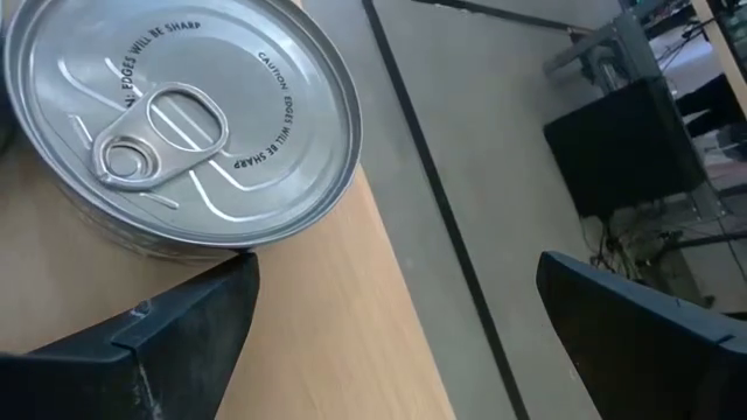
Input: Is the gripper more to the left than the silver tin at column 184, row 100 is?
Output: No
